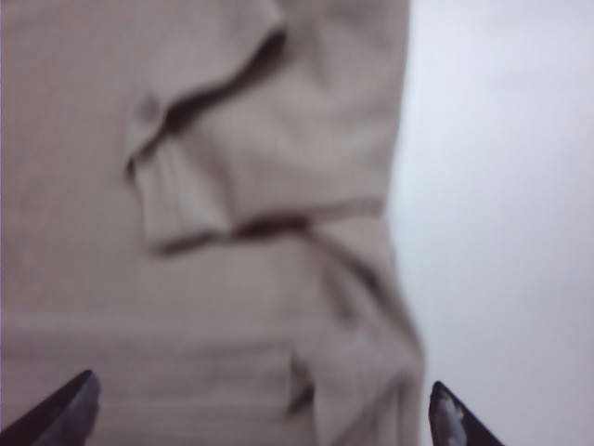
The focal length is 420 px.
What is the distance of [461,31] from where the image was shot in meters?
0.199

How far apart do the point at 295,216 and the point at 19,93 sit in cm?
18.5

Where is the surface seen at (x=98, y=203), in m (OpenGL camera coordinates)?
(-0.114, 0.010, -0.237)

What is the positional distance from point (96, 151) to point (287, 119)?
111mm

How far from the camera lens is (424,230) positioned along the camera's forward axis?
19.6cm

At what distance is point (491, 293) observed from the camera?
18.7cm

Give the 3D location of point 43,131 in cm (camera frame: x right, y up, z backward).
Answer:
(-15.0, 5.2, -24.5)

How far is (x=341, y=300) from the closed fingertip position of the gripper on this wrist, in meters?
0.110

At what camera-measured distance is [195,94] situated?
0.225 meters

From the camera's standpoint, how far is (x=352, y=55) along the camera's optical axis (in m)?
0.206

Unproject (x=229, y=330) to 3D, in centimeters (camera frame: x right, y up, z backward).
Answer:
(-3.7, -5.5, -21.6)

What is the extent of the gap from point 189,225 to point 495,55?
17.0 centimetres

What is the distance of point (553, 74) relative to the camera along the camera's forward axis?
0.189 metres

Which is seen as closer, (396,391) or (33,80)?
(396,391)

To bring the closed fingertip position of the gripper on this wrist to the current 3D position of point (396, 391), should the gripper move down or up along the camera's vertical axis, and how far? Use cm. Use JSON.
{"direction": "down", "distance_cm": 4.0}

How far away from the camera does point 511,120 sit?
0.191 metres

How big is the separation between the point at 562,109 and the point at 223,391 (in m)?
0.207

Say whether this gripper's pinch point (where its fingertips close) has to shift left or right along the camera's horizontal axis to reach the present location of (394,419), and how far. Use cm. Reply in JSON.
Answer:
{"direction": "right", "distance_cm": 5.1}

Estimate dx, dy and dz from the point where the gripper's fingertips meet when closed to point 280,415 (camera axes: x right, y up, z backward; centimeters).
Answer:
(-0.2, -5.7, -10.9)

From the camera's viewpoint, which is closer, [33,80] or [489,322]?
[489,322]

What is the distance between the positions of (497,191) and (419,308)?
0.063 metres

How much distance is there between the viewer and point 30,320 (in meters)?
0.246

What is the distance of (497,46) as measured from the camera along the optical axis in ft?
0.640

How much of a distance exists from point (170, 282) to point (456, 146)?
0.524 ft

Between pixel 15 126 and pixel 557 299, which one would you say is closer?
pixel 557 299
